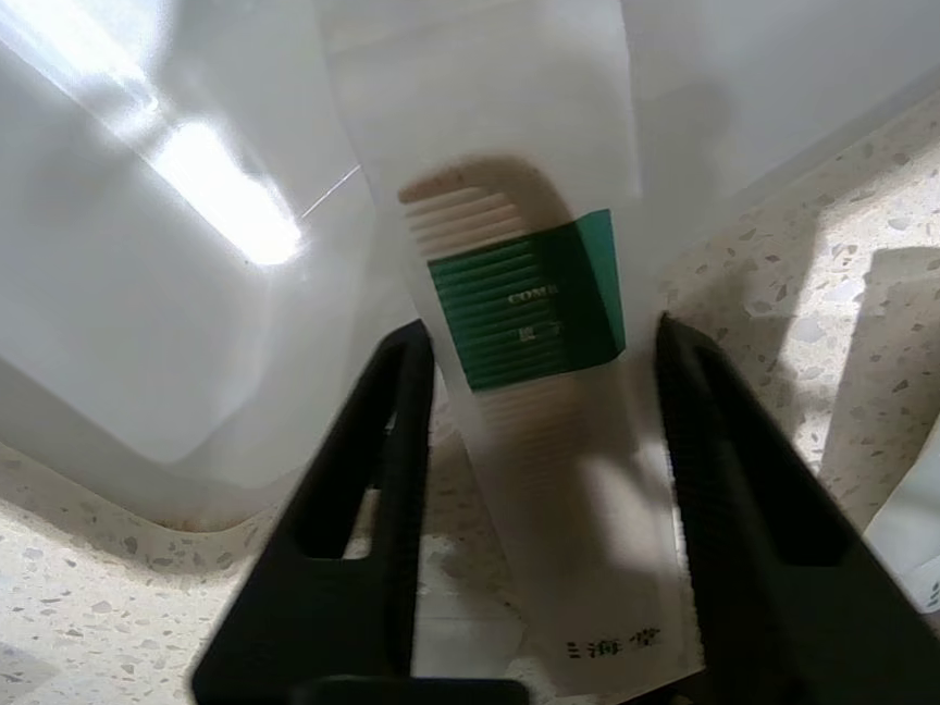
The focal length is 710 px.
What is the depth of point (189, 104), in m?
0.213
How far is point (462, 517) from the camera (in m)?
0.155
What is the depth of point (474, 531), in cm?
15.8
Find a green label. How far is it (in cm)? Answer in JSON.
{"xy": [527, 291], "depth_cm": 11.7}
